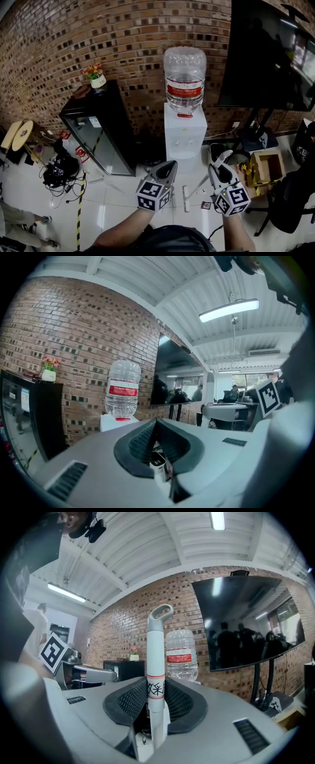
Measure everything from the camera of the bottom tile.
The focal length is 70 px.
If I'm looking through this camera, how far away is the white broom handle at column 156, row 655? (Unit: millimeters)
83mm
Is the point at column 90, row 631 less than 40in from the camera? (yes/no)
no
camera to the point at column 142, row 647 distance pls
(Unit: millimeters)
1115mm
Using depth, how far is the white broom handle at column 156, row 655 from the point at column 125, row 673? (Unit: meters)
0.790m
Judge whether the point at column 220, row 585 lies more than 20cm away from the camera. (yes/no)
yes
